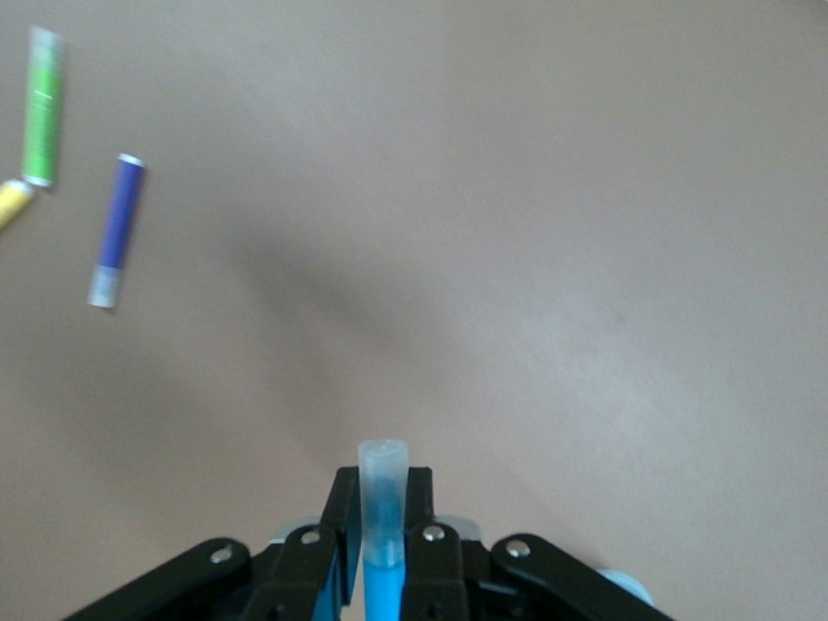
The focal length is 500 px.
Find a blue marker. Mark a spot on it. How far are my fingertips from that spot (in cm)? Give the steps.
Where the fingertips would meet: at (384, 494), depth ≈ 16.4 cm
Blue marker: at (131, 167), depth ≈ 42.4 cm
Ahead = object depth - fingertip depth = 42.4 - 16.4 = 26.0 cm
Right of the fingertips ≈ -23.3 cm
Down from the fingertips ≈ -18.4 cm
Straight-line distance = sqrt(ahead^2 + right^2 + down^2) = sqrt(26.0^2 + (-23.3)^2 + (-18.4)^2) = 39.5 cm
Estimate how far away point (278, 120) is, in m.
0.423
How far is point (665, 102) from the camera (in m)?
0.396
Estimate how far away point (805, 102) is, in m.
0.387
